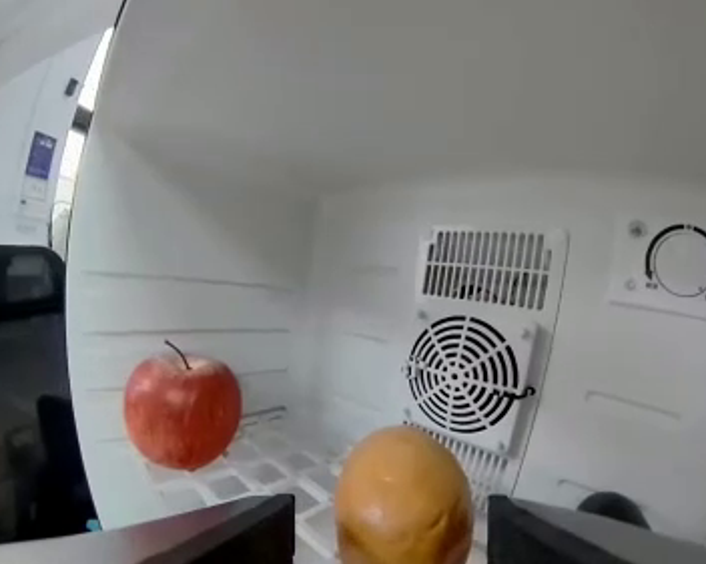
Looking at pixel <628, 450> and pixel <261, 225>, the one further back is pixel <261, 225>.
The camera's distance to pixel <562, 251> comes out to 15.7 centimetres.
Pixel <325, 181> lies at roughly 26.6 centimetres from the camera.
Measured point to point, pixel <562, 251> and pixel <325, 181> are 19.3 centimetres apart.
The distance from pixel <295, 426> to pixel <492, 277> is 22.2 centimetres.
The depth of pixel <301, 147> is 21.4 centimetres.
The distance from the camera to pixel <295, 426> is 27.0 centimetres.
